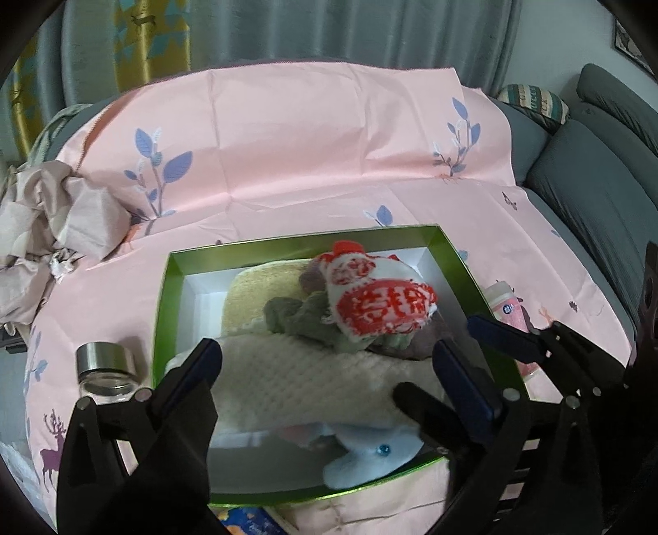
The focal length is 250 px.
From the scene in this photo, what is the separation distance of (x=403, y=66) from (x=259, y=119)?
0.782 m

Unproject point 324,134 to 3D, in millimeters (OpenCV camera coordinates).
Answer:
(-9, -220, 370)

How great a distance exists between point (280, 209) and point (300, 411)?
290 mm

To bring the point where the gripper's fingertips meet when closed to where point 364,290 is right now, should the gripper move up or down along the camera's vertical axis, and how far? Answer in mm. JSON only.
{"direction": "up", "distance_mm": 26}

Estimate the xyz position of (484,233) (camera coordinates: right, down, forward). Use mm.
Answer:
(259, -61, 363)

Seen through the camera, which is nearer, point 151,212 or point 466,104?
point 151,212

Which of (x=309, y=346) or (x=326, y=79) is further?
(x=326, y=79)

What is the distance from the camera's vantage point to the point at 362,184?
422 mm

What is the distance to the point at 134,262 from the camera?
0.838ft

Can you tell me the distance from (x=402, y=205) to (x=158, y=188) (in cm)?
39.1

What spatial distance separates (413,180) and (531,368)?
373 mm

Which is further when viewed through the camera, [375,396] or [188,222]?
[188,222]

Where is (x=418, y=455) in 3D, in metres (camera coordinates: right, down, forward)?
(0.055, 0.115, 0.118)

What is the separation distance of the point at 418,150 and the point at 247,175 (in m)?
0.322

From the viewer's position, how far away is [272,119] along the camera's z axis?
0.327 m

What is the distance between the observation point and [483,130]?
0.438m

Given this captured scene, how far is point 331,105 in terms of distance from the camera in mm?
349

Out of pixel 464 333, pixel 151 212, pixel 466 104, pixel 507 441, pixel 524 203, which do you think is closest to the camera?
pixel 507 441

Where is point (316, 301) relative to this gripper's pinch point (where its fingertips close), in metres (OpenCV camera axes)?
(-0.007, -0.018, 0.000)

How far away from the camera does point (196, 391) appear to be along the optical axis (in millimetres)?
73

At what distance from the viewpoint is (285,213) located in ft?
1.113

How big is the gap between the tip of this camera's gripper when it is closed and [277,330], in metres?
0.031

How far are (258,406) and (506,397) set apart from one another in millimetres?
106

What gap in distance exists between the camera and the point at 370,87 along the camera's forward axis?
14.19 inches

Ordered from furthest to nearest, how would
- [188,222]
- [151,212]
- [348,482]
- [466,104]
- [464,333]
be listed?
[466,104] > [151,212] > [188,222] > [464,333] > [348,482]

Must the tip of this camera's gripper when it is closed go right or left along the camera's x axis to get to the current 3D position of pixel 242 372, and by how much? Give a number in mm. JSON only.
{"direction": "left", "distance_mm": 44}

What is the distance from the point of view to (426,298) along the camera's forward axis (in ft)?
0.402
